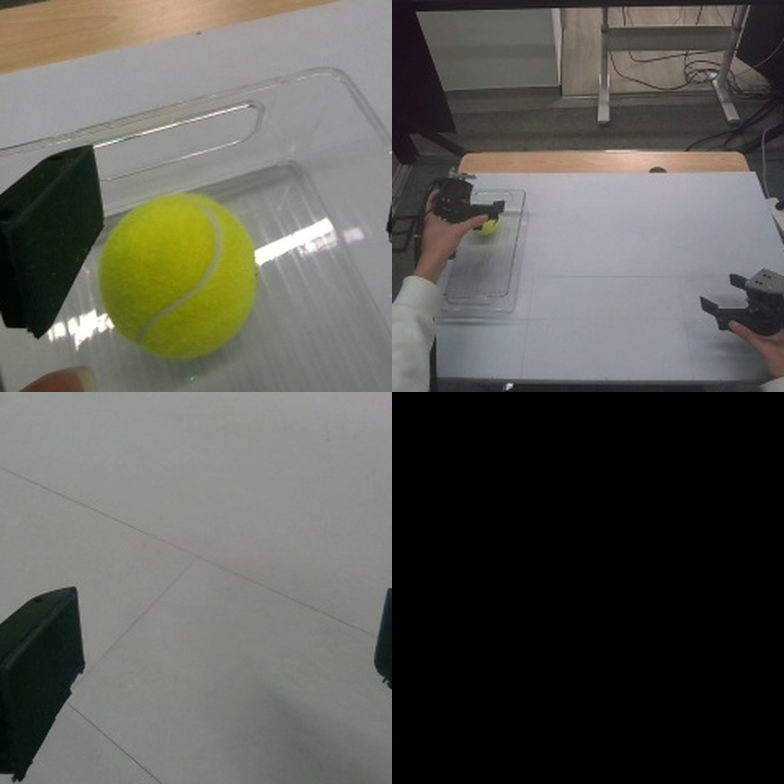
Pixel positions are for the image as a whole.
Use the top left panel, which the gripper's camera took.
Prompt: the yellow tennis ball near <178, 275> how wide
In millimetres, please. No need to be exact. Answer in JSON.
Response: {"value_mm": 59}

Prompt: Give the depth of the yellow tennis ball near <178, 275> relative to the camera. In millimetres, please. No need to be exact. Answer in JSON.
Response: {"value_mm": 122}

